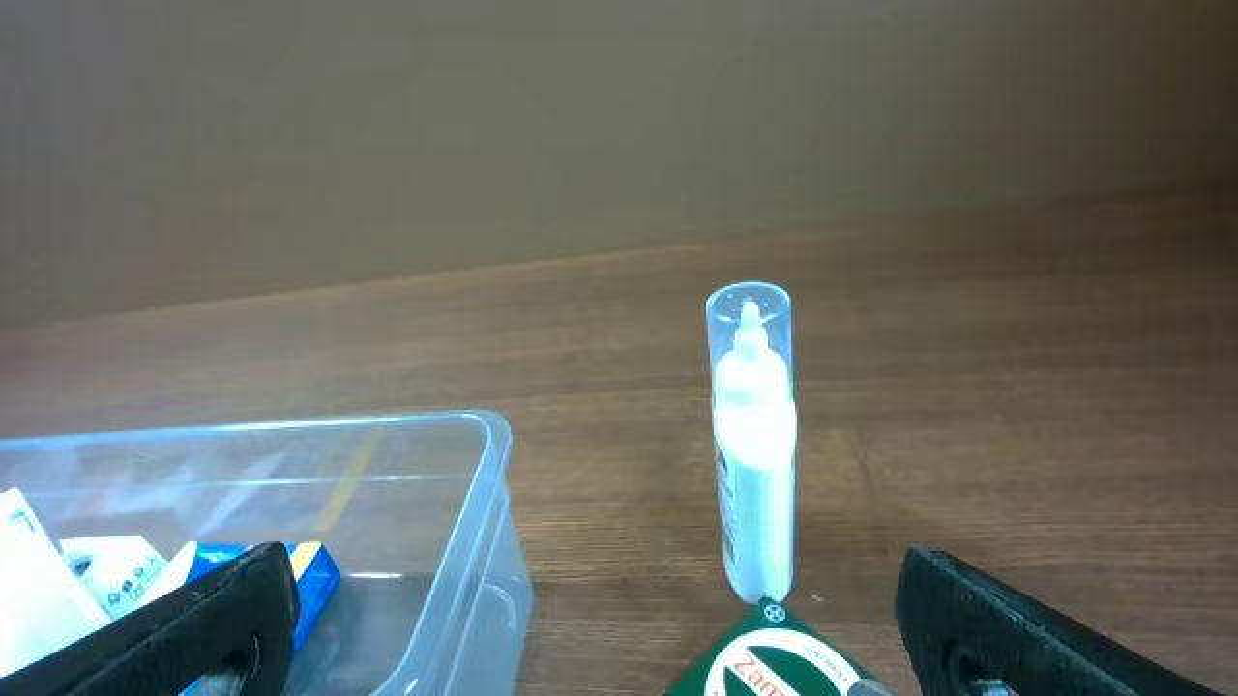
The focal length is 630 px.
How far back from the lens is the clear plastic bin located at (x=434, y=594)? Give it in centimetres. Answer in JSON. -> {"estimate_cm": 17.9}
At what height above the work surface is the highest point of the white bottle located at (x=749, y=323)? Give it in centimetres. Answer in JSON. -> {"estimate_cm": 14.0}
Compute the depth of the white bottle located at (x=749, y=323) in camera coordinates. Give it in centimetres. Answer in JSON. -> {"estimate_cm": 21.0}
